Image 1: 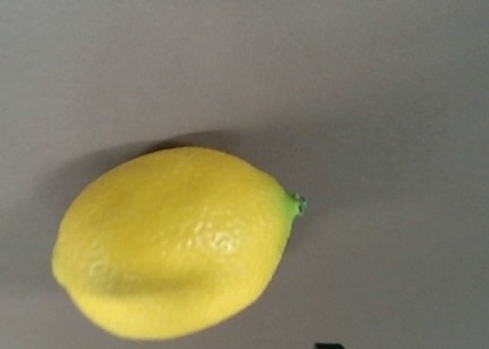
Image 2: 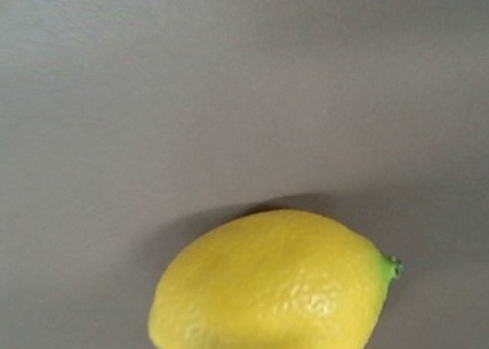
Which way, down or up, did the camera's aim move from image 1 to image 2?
Up.

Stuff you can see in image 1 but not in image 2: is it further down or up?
Down.

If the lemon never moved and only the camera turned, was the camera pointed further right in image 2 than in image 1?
No.

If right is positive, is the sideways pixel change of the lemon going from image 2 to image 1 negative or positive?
Negative.

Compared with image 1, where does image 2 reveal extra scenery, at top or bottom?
Top.

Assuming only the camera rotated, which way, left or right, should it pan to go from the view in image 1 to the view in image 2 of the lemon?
Left.

